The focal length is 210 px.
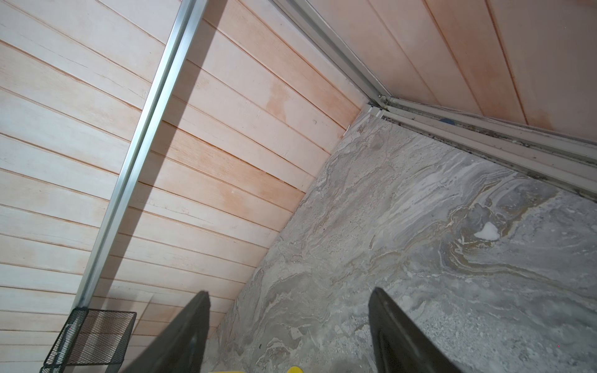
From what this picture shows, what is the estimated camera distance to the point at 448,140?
0.32m

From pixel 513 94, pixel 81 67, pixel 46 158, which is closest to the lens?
pixel 513 94

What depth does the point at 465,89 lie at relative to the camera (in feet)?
0.86

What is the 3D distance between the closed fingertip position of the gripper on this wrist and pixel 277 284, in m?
0.47

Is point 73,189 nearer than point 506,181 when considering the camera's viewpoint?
No

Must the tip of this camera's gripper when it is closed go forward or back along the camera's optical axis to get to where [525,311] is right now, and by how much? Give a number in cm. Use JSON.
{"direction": "forward", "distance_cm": 11.0}

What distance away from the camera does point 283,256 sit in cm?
54.6

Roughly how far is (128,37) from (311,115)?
0.34 m

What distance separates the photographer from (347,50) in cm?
36.8

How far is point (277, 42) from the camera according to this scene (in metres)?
0.38

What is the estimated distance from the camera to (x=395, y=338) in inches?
2.90

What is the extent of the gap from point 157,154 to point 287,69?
30.8 centimetres

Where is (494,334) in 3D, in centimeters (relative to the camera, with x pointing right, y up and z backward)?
(21.6, -14.5, -21.5)

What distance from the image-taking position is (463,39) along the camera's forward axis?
200mm

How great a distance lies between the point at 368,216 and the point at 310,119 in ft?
0.76

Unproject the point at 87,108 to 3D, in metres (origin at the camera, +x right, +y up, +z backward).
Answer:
(-0.342, 0.121, -0.358)

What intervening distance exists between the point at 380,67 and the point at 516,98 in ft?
0.61

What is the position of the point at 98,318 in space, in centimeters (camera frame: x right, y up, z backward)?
(-46.8, -31.3, -51.8)

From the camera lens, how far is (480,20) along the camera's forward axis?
0.17 metres

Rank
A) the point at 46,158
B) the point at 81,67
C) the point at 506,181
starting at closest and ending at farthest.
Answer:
the point at 506,181 < the point at 81,67 < the point at 46,158

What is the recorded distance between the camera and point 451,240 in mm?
269

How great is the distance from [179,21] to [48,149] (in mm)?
325

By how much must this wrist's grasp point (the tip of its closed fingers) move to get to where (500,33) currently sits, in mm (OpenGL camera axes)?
(178, 168, -78)

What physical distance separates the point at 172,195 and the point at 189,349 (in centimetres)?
46.8

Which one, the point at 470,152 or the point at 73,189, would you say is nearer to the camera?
the point at 470,152

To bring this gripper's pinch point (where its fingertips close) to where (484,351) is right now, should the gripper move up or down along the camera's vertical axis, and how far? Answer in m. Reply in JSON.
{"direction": "down", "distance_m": 0.112}

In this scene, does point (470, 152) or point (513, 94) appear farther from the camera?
point (470, 152)
